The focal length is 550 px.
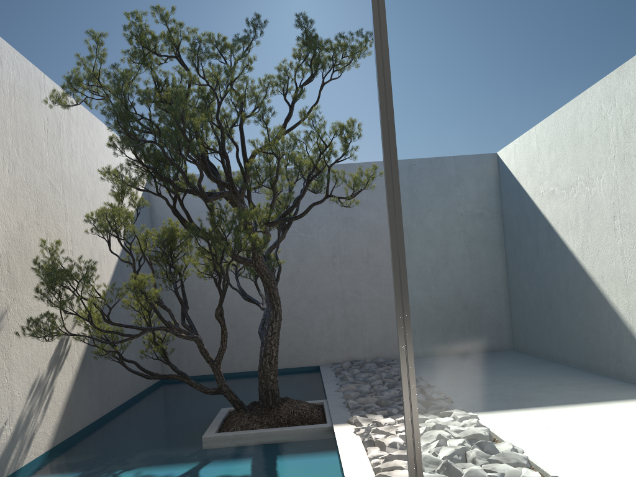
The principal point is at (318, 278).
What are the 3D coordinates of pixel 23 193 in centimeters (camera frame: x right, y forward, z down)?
(-217, 404, -62)

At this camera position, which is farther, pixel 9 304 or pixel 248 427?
pixel 248 427

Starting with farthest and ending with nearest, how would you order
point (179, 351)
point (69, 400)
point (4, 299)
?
point (179, 351), point (69, 400), point (4, 299)

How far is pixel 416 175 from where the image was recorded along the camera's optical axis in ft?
5.64

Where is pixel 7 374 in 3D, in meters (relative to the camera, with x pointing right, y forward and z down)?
(-2.06, 3.64, 0.64)

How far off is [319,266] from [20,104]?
429cm

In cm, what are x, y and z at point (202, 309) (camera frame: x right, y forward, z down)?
(-159, 752, 43)

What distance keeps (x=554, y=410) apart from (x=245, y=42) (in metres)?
3.60

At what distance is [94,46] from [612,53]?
11.4 ft

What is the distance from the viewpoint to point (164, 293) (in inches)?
296

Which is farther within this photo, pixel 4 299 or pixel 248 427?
pixel 248 427

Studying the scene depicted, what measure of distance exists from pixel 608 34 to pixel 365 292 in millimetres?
5926

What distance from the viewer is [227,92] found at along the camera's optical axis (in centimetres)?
388

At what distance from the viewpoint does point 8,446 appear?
3.58 m

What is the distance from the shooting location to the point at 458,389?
171 centimetres

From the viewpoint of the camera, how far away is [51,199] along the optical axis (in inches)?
177

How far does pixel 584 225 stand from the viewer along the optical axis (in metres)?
1.73

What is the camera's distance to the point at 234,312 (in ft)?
24.7

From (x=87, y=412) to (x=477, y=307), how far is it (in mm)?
4224

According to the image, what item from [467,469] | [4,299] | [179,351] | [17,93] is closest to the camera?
[467,469]

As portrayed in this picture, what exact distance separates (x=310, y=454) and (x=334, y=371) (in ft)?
10.7

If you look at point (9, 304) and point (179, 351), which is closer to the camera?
point (9, 304)

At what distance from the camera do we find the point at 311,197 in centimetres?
759
